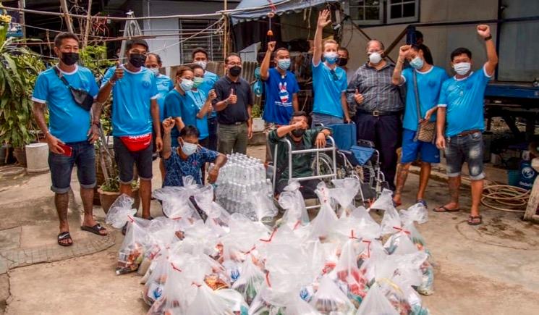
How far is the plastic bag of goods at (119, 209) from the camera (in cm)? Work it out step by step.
Edges: (132, 197), (110, 226)
Real size: about 27.7 cm
Size in pixels = sqrt((132 - 110)^2 + (226 - 197)^2) = 36 px
Focal length: about 510 px
Distance = focal length * real size / size in pixels = 510 * 27.7 / 36 = 392.4 cm
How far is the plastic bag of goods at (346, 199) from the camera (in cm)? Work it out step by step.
Edges: (344, 178), (344, 216)
Real size: about 30.4 cm
Size in pixels = 216 - 178 = 38 px
Distance = focal length * real size / size in pixels = 510 * 30.4 / 38 = 408.0 cm
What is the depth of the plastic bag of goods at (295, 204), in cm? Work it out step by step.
Edges: (291, 180), (303, 224)
Real size: about 35.7 cm
Size in pixels = sqrt((303 - 291)^2 + (224 - 180)^2) = 46 px
Distance = focal length * real size / size in pixels = 510 * 35.7 / 46 = 395.8 cm
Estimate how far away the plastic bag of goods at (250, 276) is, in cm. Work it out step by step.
Edges: (249, 254), (249, 304)
Real size: about 30.6 cm
Size in pixels = 304 - 254 = 50 px
Distance = focal length * real size / size in pixels = 510 * 30.6 / 50 = 312.1 cm
